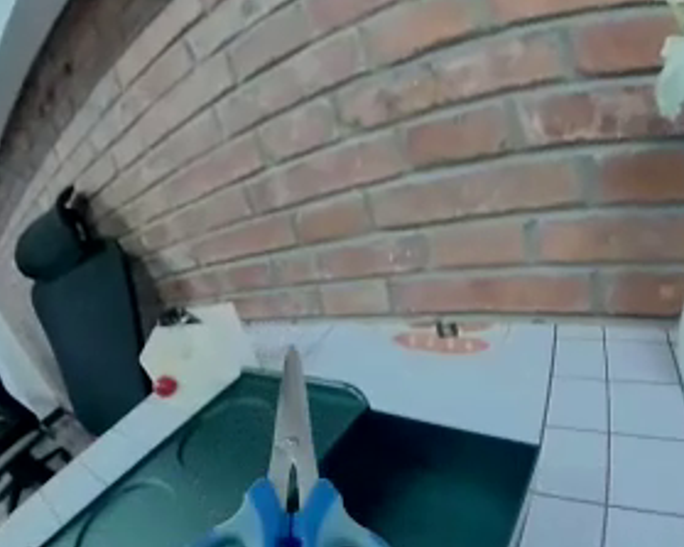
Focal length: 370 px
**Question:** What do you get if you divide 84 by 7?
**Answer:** 84 divided by 7 is 12.

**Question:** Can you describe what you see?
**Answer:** A pointed metal tool with blue handles is in front of a dark green basin set in a white tiled surface, with a brick wall behind and a black chair to the left.

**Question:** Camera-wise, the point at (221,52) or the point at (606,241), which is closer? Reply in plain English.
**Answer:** It looks like the point at (606,241) is nearer.

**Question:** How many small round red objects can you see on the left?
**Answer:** There is one small round red object.

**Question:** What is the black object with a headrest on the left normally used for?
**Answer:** It is a chair, used for sitting on.

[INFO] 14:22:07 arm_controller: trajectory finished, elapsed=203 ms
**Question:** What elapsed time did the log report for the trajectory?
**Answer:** The log reported an elapsed time of 203 ms.

